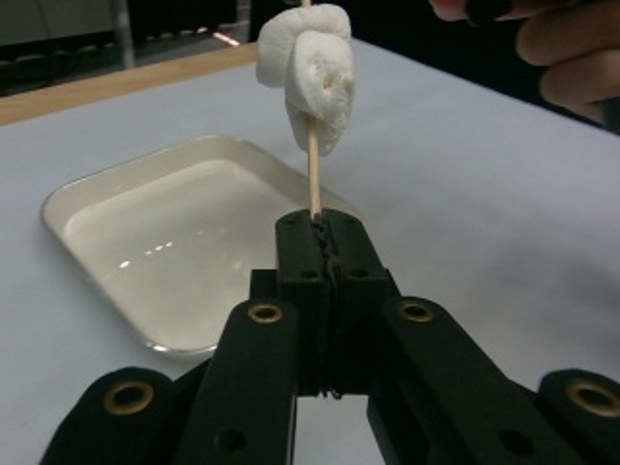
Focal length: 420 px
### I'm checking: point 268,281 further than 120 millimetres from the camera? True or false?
False

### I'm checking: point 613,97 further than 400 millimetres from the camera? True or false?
False

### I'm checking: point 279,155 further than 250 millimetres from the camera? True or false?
True

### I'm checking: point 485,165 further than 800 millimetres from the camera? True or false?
False

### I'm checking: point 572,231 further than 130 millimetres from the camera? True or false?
True

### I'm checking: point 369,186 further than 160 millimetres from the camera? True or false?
True

